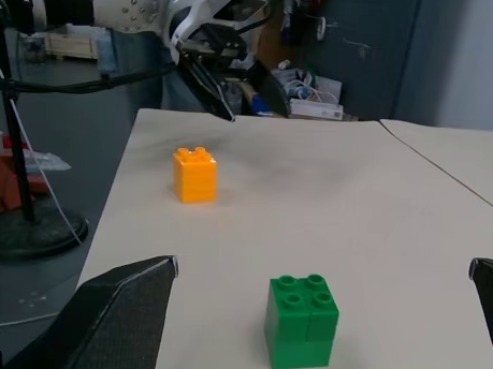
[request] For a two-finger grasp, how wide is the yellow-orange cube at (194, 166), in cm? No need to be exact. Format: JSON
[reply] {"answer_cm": 4}
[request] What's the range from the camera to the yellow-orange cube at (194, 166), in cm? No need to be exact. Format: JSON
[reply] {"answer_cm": 36}
